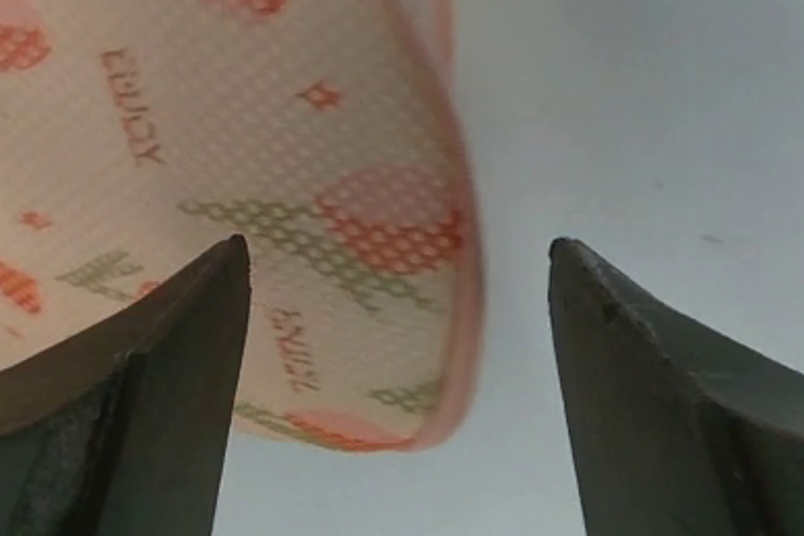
Sideways adjustment for the laundry bag at (48, 58)?
A. right by 64 mm B. left by 64 mm
=> B. left by 64 mm
By how much should the gripper move forward to bring its tips level with the laundry bag at (48, 58)?
A. 51 mm B. 28 mm
=> B. 28 mm
